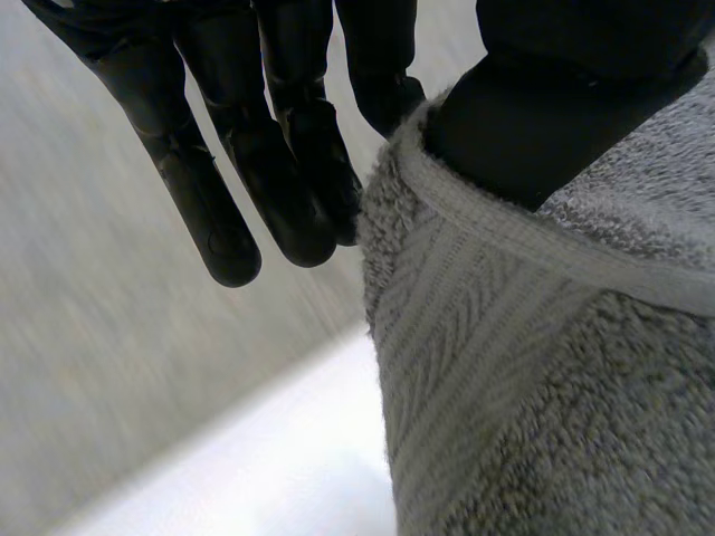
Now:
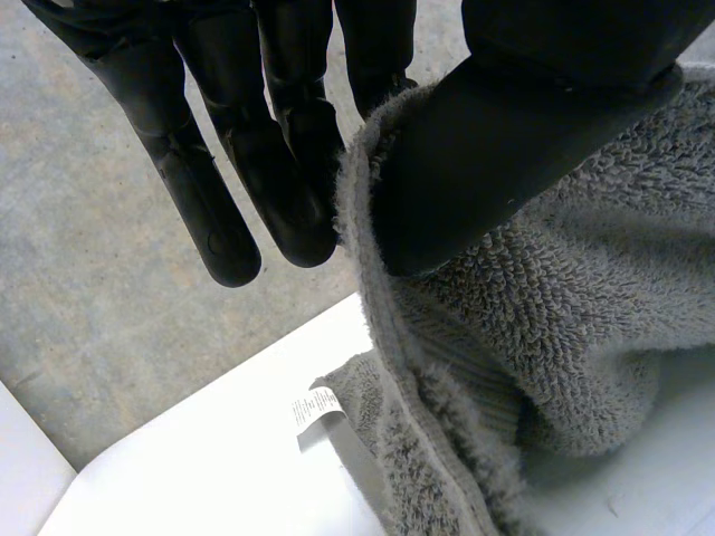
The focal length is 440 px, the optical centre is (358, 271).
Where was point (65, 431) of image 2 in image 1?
out of view
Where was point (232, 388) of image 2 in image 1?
[133, 520]
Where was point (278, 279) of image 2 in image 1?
[192, 379]
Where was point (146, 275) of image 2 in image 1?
[27, 385]
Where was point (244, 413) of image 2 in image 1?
out of view
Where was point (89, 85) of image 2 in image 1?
out of view
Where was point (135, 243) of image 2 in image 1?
[13, 349]
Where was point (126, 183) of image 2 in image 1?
[3, 278]
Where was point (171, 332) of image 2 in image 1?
[58, 450]
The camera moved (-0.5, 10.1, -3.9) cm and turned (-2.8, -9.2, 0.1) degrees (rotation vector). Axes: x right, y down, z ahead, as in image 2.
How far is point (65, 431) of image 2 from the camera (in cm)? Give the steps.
Same point in image 1: out of view, so can't triangulate
Estimated depth ~ 58.8 cm
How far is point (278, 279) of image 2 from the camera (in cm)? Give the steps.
Same point in image 1: (192, 379)
Lens distortion: small
Without the rotation = (192, 379) rotated by (2.8, 9.2, -0.1) degrees = (270, 352)
Shift in y = 352 - 279 = 73 px
Pixels from centre = 352 - 271 = 81 px
Depth = (focal length * move down - pixels from centre * move ahead) / shift = (440 * 10.1 - 81 * (-3.9)) / 73 = (4444 - (-315.9)) / 73 = 4759.9 / 73 = 65.2 cm
